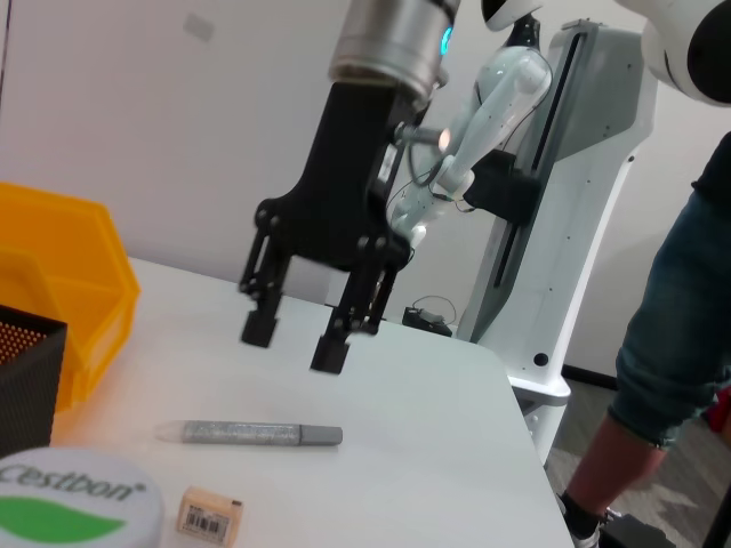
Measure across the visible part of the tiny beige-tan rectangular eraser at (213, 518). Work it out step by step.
Actual size ≈ 3.3 cm
Edge pixels: (180, 507), (239, 527)
Size in pixels = √((239 − 180)² + (527 − 507)²) = 62 px
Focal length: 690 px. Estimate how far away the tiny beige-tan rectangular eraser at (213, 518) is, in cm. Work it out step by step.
Distance = focal length × actual size / size in pixels = 690 × 3.3 / 62 = 36.7 cm
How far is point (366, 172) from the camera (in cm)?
40.0
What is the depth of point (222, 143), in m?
0.787
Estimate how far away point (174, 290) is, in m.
0.718
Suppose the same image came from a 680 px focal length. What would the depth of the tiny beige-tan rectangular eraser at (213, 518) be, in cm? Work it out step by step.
Distance = focal length × actual size / size in pixels = 680 × 3.3 / 62 = 36.2 cm
